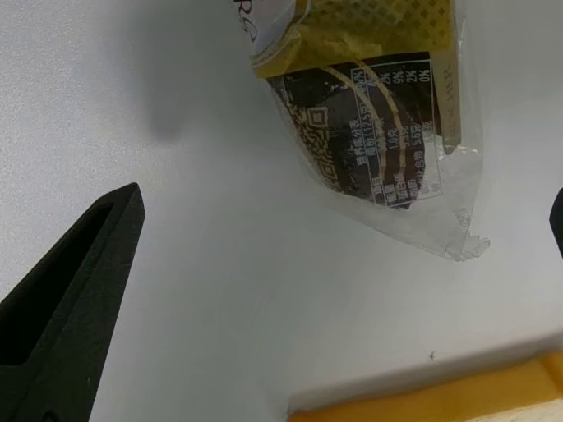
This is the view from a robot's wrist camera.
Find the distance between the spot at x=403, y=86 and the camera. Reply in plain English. The spot at x=403, y=86 sits about 106 mm away.
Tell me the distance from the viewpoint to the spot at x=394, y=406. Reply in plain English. It's 190 mm away.
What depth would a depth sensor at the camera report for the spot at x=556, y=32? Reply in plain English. It's about 139 mm away.
